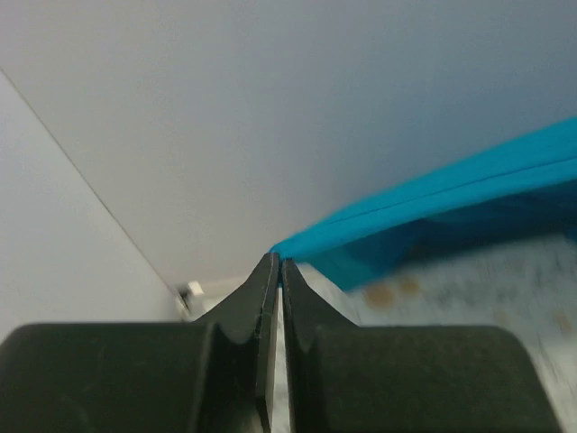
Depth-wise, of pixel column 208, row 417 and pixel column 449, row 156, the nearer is pixel column 208, row 417.
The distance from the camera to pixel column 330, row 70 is 331 millimetres.
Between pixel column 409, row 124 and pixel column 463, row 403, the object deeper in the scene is pixel column 409, row 124.
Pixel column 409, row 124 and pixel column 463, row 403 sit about 386 millimetres from each other.
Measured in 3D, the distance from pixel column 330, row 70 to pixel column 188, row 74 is 131 millimetres.
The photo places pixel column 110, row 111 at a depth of 330 millimetres.
